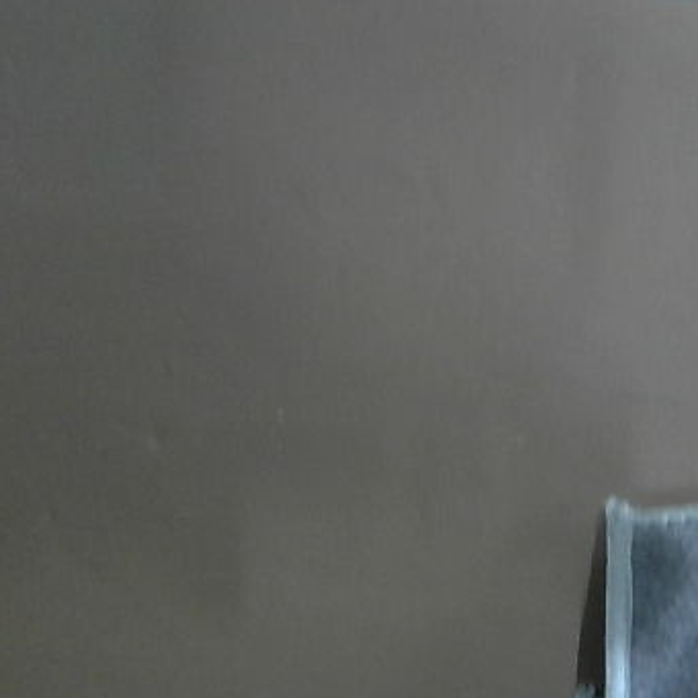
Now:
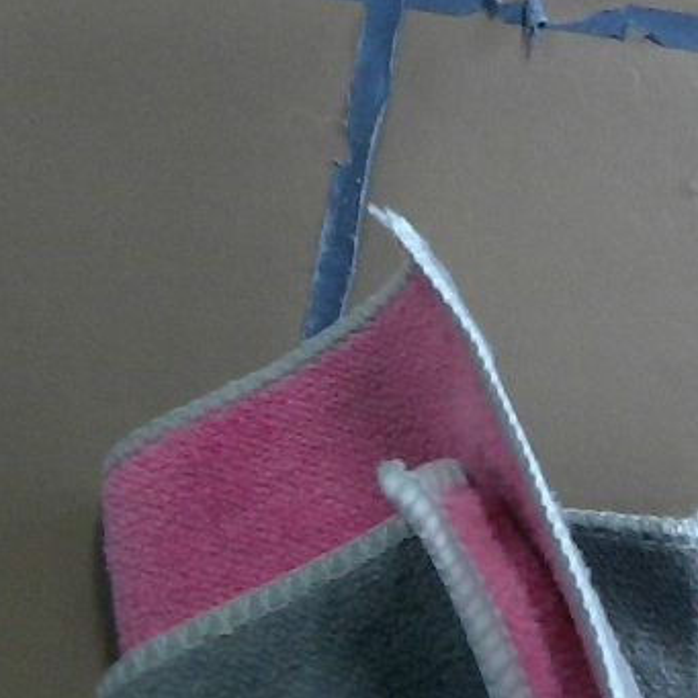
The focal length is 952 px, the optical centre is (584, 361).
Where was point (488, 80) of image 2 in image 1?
out of view
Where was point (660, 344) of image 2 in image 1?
out of view
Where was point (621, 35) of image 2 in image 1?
out of view
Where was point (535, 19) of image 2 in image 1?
out of view
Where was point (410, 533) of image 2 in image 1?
out of view
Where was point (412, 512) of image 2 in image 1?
out of view
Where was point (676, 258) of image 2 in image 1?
out of view
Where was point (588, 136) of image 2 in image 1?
out of view
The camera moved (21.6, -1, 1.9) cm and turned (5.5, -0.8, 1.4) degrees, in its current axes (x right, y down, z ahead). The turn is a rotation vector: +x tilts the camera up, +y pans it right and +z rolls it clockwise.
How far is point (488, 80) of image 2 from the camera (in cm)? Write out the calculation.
Match in image 1: out of view, so can't triangulate
Estimated depth ≈ 23.4 cm
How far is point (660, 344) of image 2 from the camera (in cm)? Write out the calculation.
Match in image 1: out of view, so can't triangulate
Estimated depth ≈ 22.4 cm
